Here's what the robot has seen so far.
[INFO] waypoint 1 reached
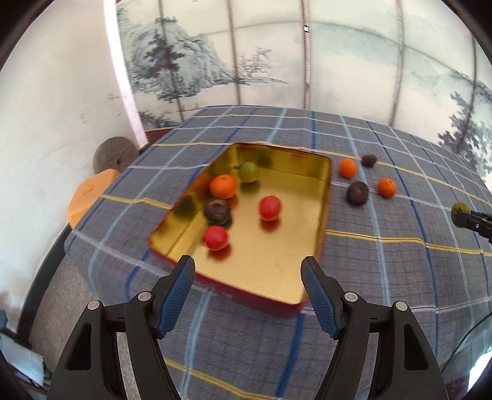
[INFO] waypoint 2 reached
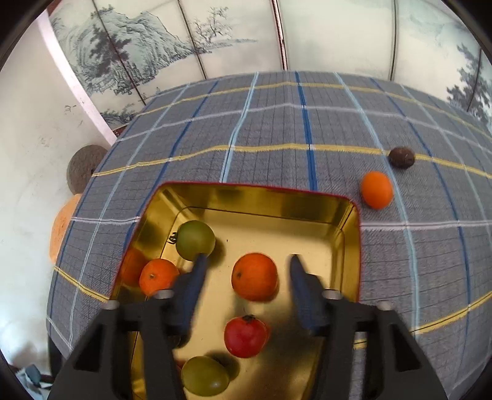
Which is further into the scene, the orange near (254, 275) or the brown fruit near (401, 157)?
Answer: the brown fruit
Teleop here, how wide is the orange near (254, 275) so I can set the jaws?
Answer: 35 millimeters
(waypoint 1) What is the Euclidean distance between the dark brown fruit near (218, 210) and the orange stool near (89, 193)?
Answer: 792 millimeters
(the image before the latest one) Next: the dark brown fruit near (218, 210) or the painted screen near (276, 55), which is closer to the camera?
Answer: the dark brown fruit
